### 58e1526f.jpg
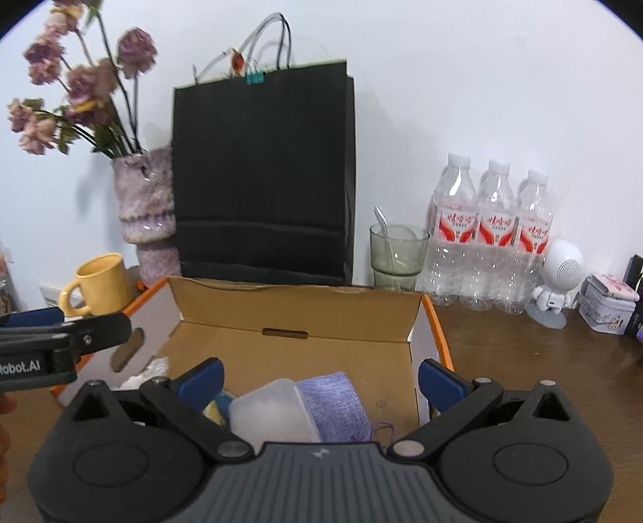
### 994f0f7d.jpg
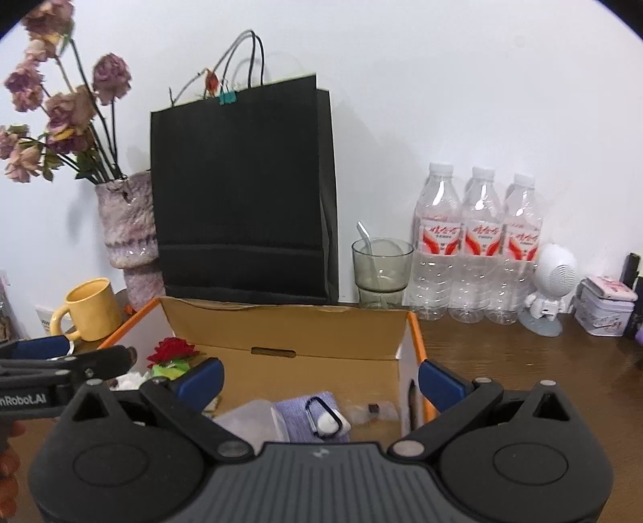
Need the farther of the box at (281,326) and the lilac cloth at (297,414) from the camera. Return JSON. {"estimate": "box"}
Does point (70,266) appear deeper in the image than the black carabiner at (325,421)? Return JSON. {"estimate": true}
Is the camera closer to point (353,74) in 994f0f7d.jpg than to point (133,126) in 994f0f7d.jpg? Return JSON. {"estimate": true}
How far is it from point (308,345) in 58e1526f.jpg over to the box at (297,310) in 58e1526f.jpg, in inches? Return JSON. {"estimate_in": 1.7}
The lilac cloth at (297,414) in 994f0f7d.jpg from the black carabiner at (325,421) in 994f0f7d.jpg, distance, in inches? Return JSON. {"estimate_in": 1.2}
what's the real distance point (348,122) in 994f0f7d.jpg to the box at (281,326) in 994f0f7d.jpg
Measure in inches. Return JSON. {"estimate_in": 11.5}
